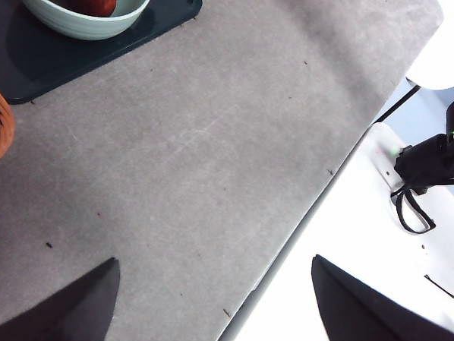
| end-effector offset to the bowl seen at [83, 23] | 11.0 cm to the left, then 9.4 cm up, then 20.6 cm forward. |
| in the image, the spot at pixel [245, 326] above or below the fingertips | Below. |
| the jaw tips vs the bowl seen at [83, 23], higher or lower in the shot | Lower. |
